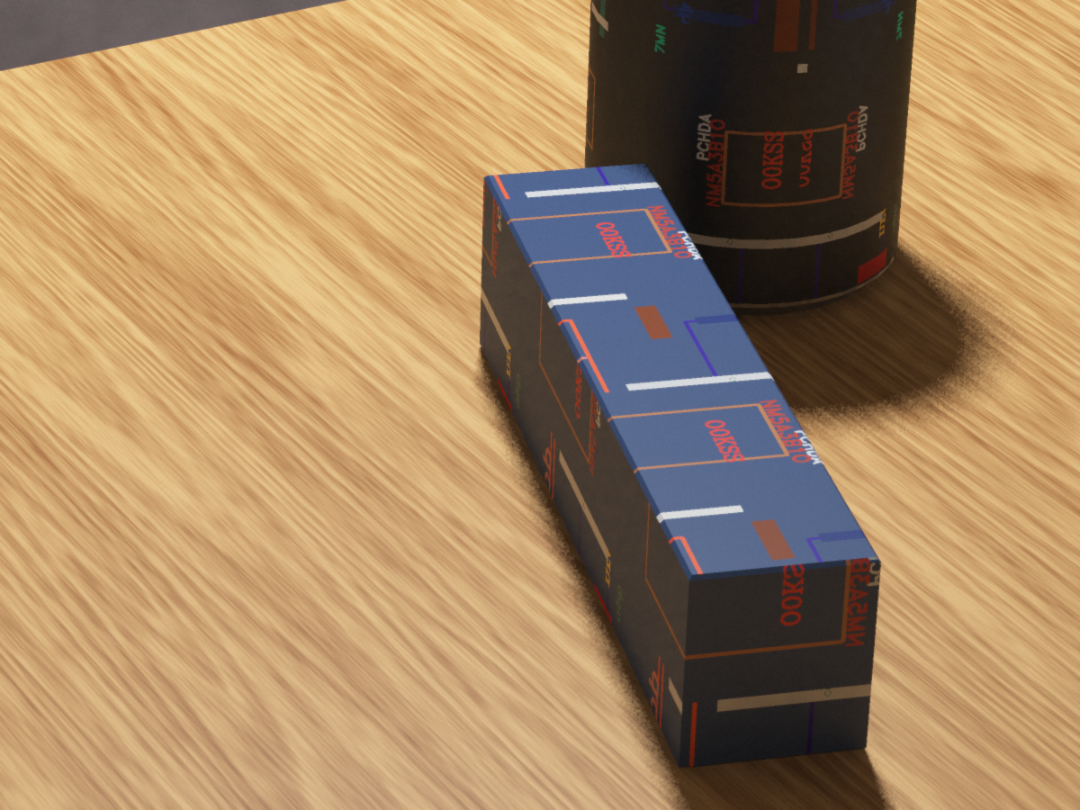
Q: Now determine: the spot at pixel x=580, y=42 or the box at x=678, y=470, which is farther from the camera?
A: the spot at pixel x=580, y=42
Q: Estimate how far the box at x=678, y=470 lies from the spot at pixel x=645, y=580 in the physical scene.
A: 2.2 cm
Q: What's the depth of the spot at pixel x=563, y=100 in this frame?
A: 105.6 cm
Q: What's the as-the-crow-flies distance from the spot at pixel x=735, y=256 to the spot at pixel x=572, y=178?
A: 4.8 cm
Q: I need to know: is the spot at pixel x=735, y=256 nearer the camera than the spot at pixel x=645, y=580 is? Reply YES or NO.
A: NO
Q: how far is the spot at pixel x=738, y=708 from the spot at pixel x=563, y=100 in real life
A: 30.2 cm
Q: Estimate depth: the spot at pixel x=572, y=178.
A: 91.8 cm
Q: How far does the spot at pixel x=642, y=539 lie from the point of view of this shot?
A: 80.4 cm
